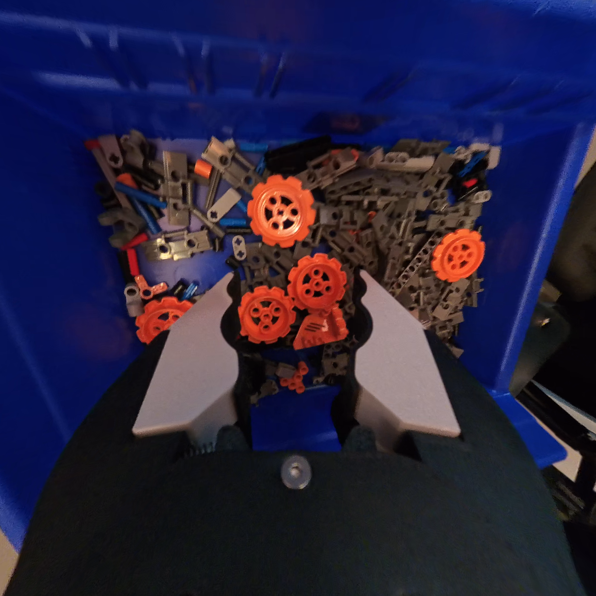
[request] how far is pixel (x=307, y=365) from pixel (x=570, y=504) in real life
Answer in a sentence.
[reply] The estimated distance from pixel (x=307, y=365) to pixel (x=570, y=504) is 45.8 centimeters.
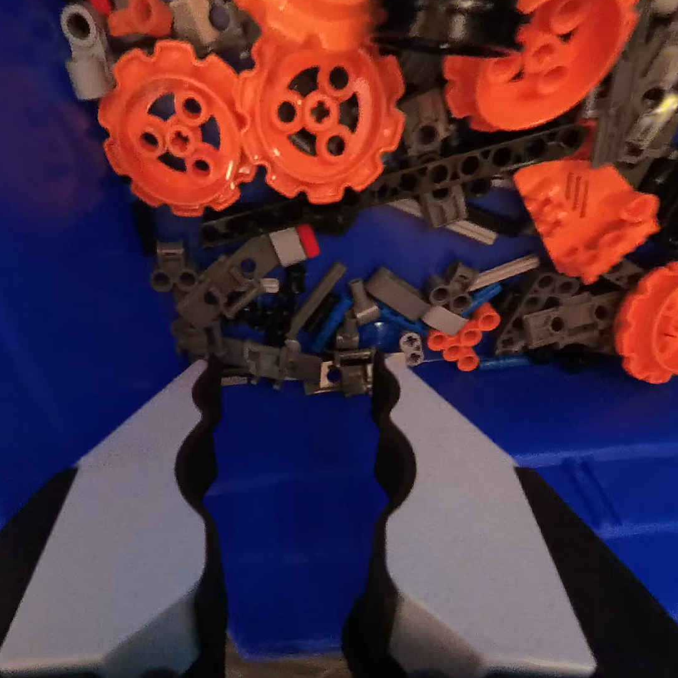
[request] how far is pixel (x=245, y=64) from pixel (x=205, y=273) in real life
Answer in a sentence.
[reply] The estimated distance from pixel (x=245, y=64) to pixel (x=205, y=273) is 5.6 centimeters.
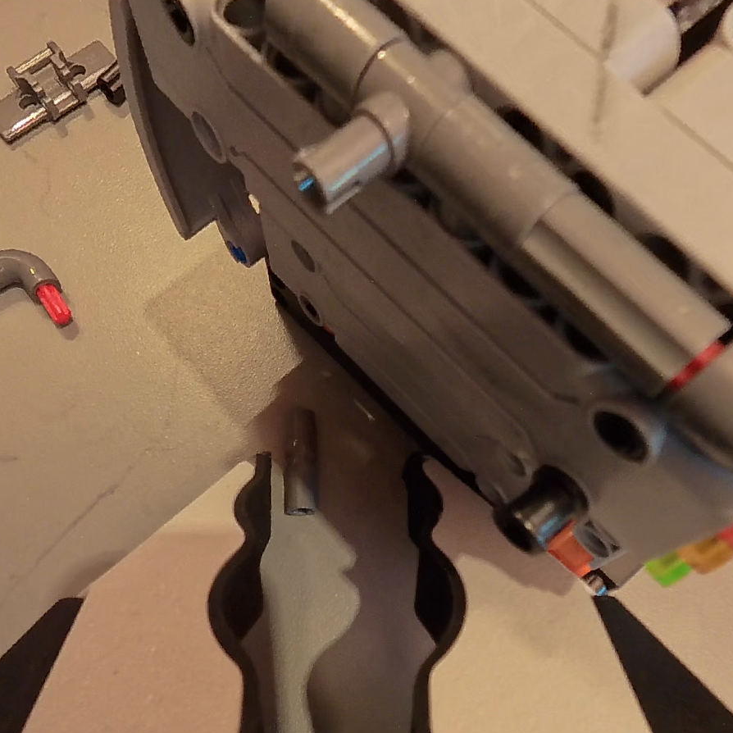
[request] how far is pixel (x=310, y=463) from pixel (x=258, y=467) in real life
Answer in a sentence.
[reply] The estimated distance from pixel (x=310, y=463) to pixel (x=258, y=467) is 3.1 centimeters.
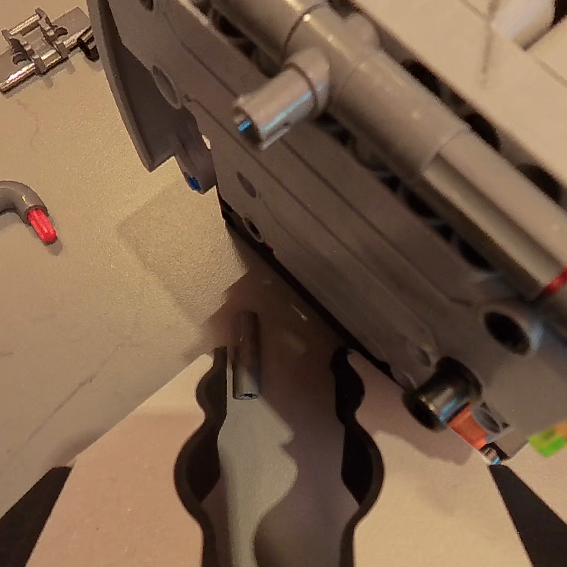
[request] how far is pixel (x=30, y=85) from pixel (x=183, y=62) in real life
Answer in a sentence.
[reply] The estimated distance from pixel (x=30, y=85) to pixel (x=183, y=62) is 13.2 centimeters.
